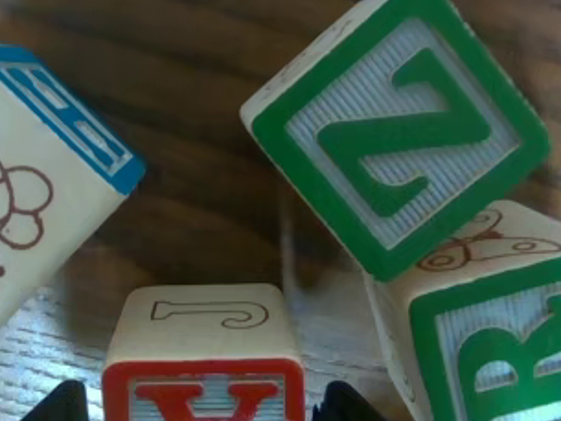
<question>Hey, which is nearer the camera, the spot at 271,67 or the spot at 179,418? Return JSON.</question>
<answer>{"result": "spot at 179,418"}</answer>
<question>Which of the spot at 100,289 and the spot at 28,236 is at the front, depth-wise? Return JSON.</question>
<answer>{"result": "spot at 28,236"}</answer>
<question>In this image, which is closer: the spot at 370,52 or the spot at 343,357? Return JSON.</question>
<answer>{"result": "spot at 370,52"}</answer>
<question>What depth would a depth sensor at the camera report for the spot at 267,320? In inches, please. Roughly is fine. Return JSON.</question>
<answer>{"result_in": 4}</answer>
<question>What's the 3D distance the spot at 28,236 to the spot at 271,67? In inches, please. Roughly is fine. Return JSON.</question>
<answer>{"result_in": 2}</answer>
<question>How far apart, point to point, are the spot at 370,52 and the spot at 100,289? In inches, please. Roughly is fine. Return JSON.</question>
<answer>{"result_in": 3}</answer>
